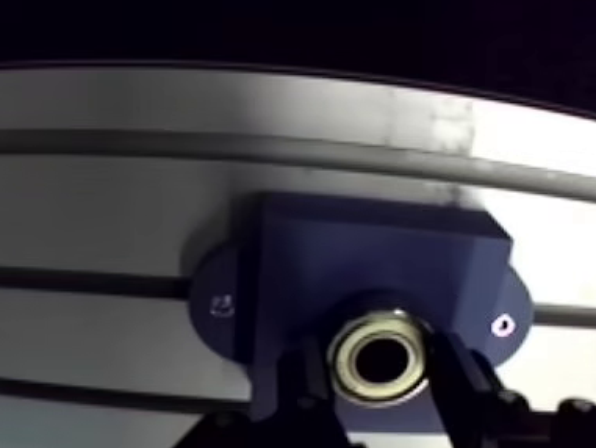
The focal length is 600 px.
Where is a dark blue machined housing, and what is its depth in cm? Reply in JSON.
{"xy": [327, 254], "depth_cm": 17.0}
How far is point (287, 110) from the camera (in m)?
0.175
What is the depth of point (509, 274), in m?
0.193
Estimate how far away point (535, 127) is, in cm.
17.6
